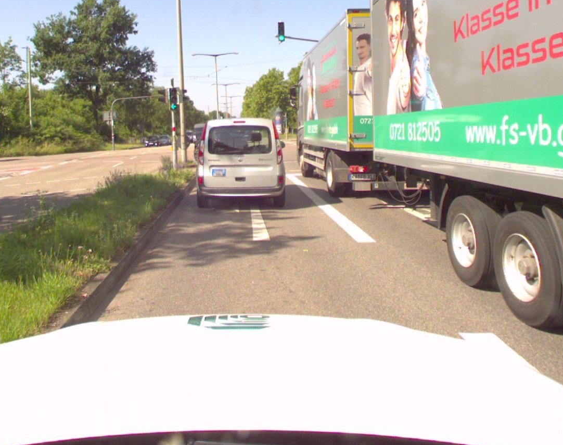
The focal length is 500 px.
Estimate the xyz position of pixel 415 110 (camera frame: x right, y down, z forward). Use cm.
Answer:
(157, -131, 603)

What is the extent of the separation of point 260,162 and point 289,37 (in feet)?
43.9

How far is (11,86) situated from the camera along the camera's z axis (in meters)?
48.9

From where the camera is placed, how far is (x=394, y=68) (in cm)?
667

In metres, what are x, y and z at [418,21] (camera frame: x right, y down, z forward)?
(1.55, -2.24, 5.60)

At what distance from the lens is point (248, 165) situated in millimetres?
9346

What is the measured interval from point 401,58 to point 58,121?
46.9m

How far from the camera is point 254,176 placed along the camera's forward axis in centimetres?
940

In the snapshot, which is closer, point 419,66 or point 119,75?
point 419,66

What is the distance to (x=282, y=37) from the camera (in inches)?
807

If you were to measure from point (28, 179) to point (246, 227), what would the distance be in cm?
1487

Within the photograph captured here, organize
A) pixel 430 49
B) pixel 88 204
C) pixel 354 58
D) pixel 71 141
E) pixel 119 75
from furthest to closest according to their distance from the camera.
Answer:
pixel 119 75 > pixel 71 141 > pixel 354 58 > pixel 88 204 > pixel 430 49

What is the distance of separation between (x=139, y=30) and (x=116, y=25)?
3496 millimetres

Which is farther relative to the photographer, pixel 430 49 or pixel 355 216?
pixel 355 216

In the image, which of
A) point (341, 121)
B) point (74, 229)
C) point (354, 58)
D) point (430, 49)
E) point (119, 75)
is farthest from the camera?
point (119, 75)

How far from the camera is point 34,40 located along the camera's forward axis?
6099 centimetres

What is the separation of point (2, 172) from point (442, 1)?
24.2 m

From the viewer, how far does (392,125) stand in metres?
6.90

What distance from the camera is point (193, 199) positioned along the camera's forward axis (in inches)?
429

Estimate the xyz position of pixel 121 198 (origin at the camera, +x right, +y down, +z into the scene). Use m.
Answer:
(-3.13, -0.45, 9.66)

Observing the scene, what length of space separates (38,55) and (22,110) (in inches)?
677

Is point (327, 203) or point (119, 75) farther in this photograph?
point (119, 75)

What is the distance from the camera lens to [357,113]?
368 inches
